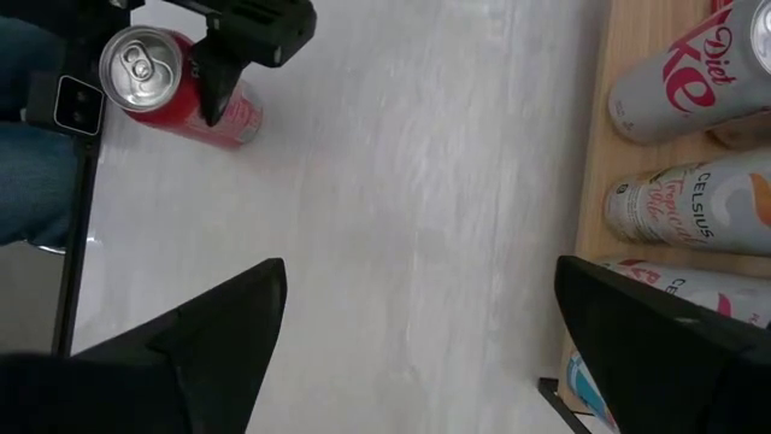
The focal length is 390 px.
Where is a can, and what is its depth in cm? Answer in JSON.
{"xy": [700, 86], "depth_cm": 22.4}
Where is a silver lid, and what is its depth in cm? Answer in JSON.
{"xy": [140, 62], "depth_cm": 23.1}
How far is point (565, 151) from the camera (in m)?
0.36
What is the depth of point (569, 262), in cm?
10.3
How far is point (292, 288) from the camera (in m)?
0.36
